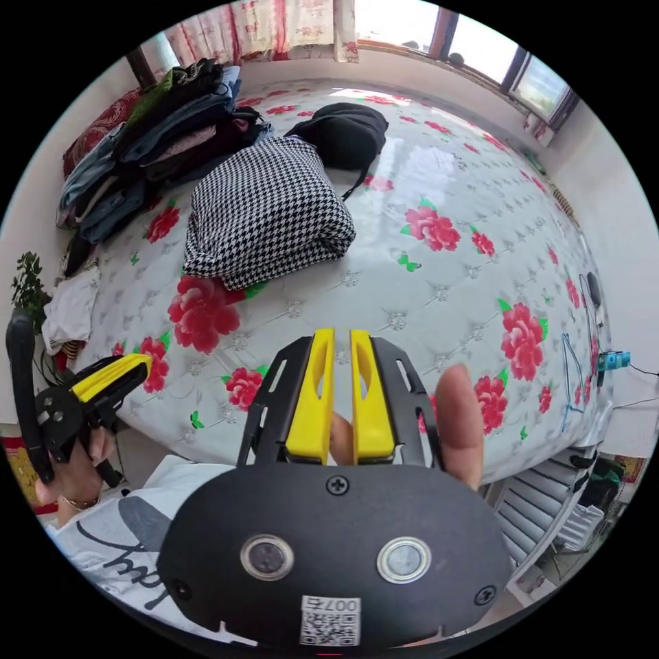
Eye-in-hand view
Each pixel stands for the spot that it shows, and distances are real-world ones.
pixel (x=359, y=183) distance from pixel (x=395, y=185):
3.9 inches.
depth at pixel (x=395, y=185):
15.5 inches.
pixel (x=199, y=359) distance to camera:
12.9 inches.
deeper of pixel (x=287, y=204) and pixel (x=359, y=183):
Pixel (x=359, y=183).
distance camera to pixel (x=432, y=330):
13.0 inches.
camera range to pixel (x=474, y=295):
13.5 inches.
